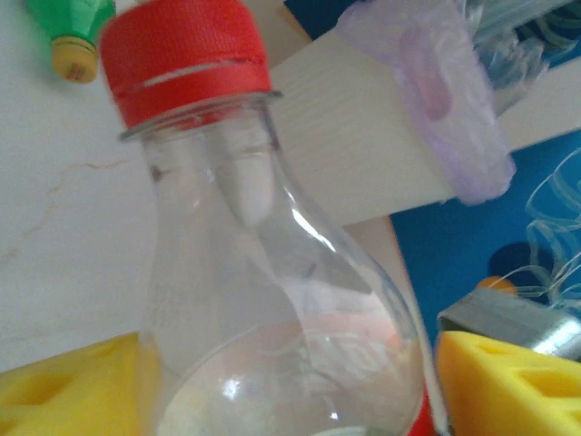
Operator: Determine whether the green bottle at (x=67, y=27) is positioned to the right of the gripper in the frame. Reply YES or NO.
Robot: NO
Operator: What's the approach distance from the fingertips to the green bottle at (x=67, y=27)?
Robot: 22.6 centimetres
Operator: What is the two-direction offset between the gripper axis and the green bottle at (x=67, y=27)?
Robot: 16.9 centimetres to the left; 8.5 centimetres up
